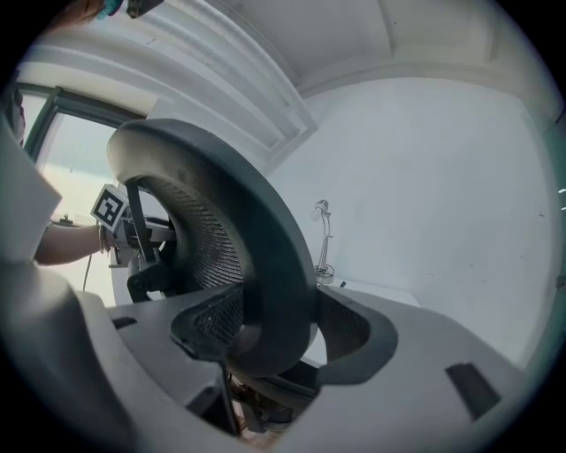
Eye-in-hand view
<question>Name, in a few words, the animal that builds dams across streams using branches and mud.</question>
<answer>The beaver</answer>
<question>camera to pixel (239, 111) distance pls
Answer in a sentence.</question>
<answer>The camera is separated from pixel (239, 111) by 886 mm.</answer>
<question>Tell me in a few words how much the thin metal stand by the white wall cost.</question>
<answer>Can't tell from the photo</answer>
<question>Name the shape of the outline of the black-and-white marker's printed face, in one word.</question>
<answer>Square</answer>
<question>How much is the distance from the thin bent metal stand near (326, 234) to pixel (363, 231)? Answer in a sentence.</question>
<answer>The segment joining the thin bent metal stand near (326, 234) and pixel (363, 231) has a length of 227 mm.</answer>
<question>Where along the depth axis is the thin bent metal stand near (326, 234), counting from the camera? Answer in a sentence.</question>
<answer>The camera sees the thin bent metal stand near (326, 234) at a depth of 691 mm.</answer>
<question>distance from camera to pixel (275, 195)? Answer in a sentence.</question>
<answer>The range from the camera to pixel (275, 195) is 76 mm.</answer>
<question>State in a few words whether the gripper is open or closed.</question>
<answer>It looks open</answer>
